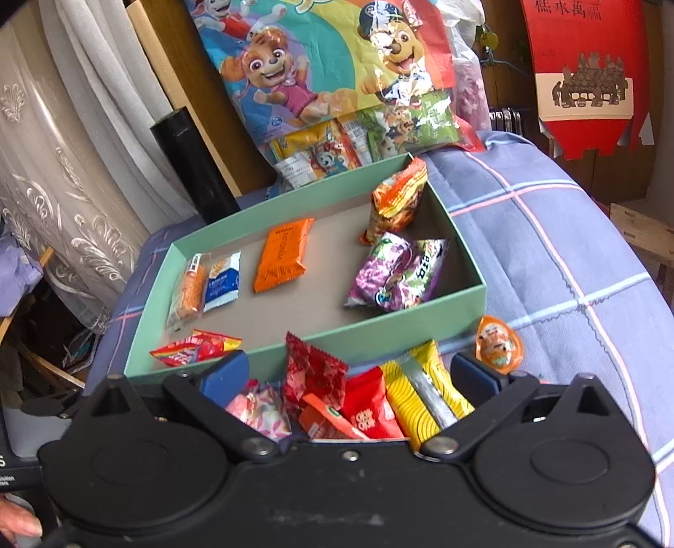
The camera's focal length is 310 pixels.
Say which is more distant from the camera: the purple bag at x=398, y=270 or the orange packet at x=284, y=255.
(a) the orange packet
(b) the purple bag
a
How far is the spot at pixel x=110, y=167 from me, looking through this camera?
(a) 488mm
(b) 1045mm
a
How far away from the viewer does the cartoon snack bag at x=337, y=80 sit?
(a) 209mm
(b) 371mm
b
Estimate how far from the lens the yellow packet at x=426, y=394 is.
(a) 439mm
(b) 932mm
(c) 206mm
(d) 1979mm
c
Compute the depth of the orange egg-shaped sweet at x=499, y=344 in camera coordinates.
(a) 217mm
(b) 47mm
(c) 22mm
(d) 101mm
a
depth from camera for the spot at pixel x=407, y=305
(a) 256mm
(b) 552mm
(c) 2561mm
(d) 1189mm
a
